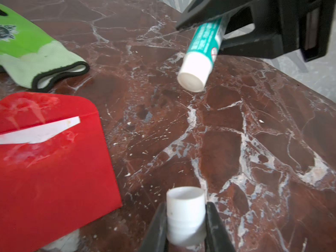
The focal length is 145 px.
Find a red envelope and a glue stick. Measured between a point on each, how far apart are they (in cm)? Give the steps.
Red envelope: at (44, 160), depth ≈ 13.5 cm
Glue stick: at (201, 42), depth ≈ 10.5 cm
Offset in the image plane ≈ 16.8 cm
Depth offset = 13.5 - 10.5 = 3.0 cm
Total distance = √(offset in the image plane² + depth offset²) = √(16.8² + 3.0²) = 17.1 cm
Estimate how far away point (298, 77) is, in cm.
41.0
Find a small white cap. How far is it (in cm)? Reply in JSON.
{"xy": [185, 211], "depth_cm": 6.7}
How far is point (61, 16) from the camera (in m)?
0.291
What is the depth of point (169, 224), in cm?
6.9
